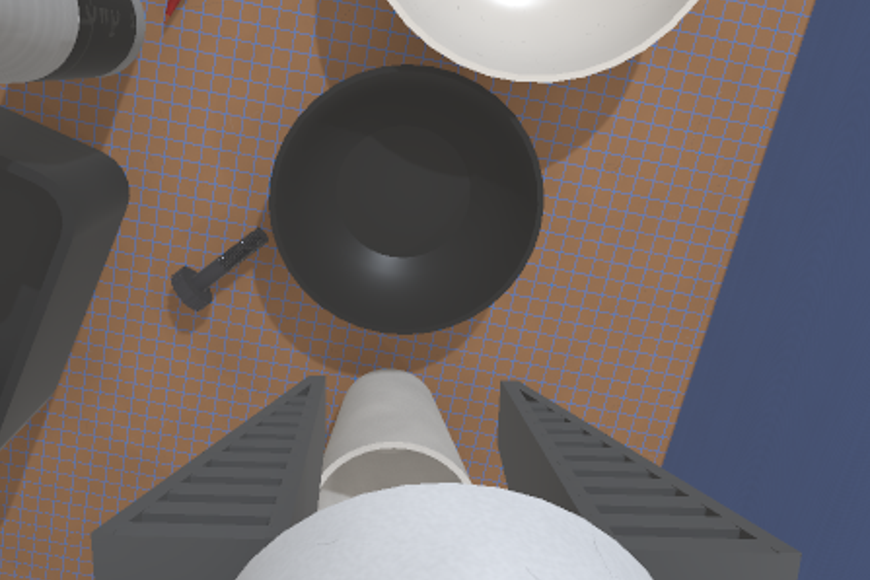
- How far is the fingertip position from the bolt at (x=215, y=271)? I need it in cm. Roughly is fine.
- approximately 22 centimetres
- aim check on the bowl at (x=405, y=199), tolerance 3 centimetres
Write 1 for yes and 0 for no.
- 1
- gap between jaw tips and the cup at (x=382, y=423)? I need it in cm. Roughly is fine.
- approximately 16 centimetres
- What left/right and up/down correction puts the bottle at (x=10, y=10) dead ahead of the jaws? I need it in cm. Roughly is fine.
- left by 13 centimetres, up by 10 centimetres
